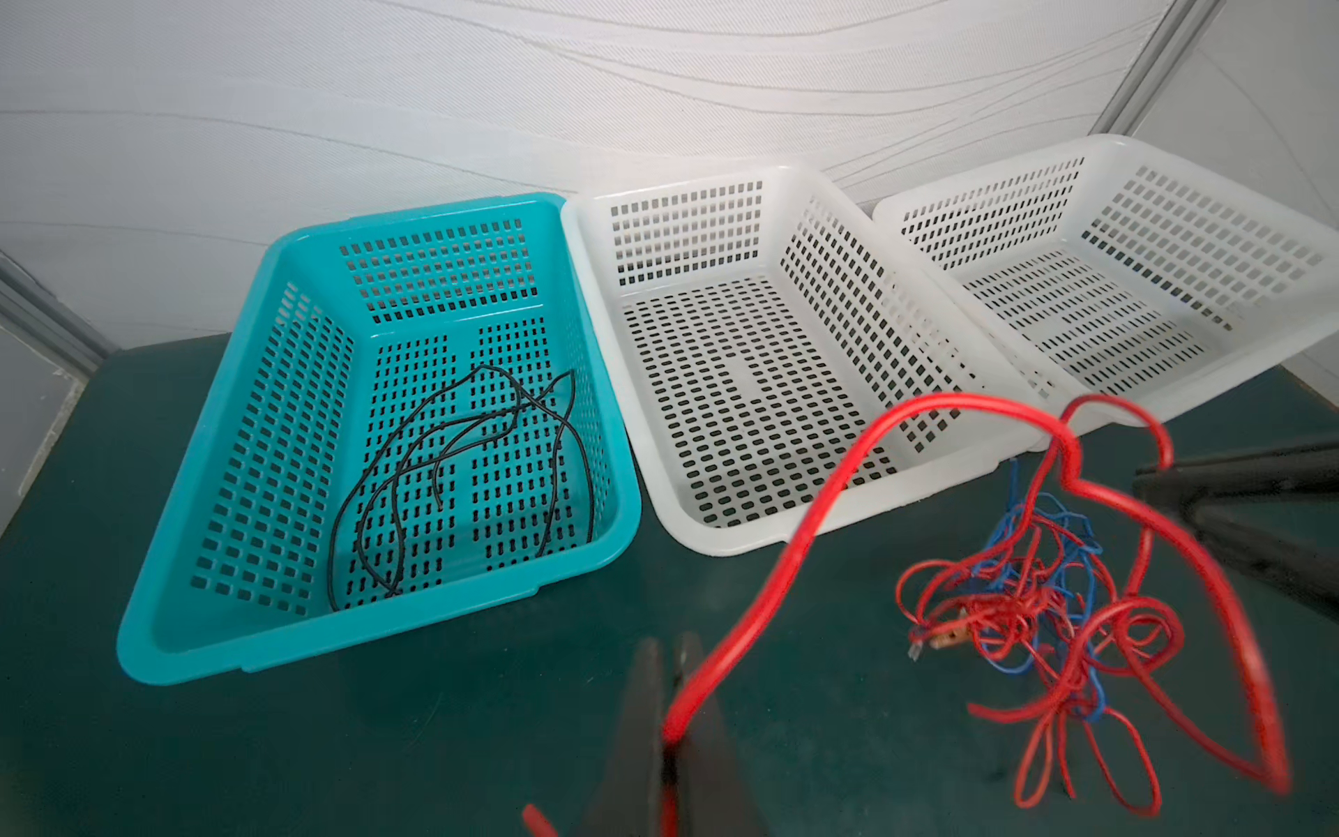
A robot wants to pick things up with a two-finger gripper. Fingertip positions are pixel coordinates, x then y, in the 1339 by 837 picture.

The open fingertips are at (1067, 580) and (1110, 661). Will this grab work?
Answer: Yes

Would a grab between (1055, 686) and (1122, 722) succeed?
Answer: No

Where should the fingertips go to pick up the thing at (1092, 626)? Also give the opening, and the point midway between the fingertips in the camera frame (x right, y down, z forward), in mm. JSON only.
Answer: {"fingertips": [[1069, 592], [1104, 647]], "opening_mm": 29, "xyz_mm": [248, 119, 273]}

